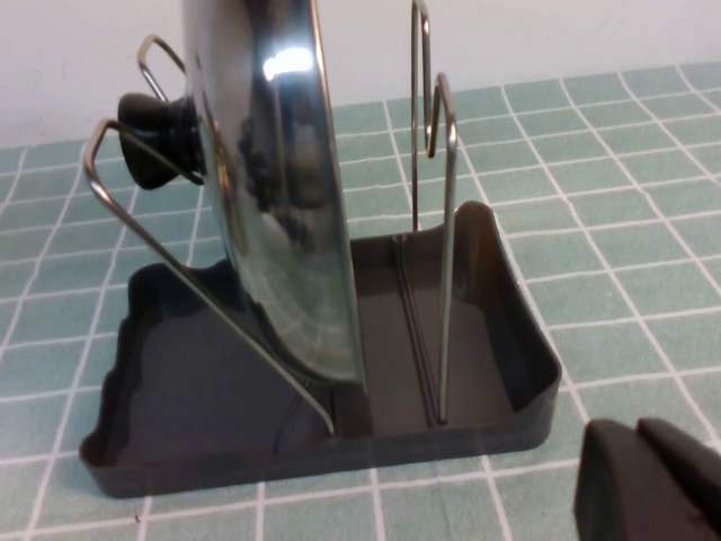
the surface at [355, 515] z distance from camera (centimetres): 35.4
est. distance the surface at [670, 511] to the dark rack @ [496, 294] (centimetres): 38.8
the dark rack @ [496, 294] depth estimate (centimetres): 46.8
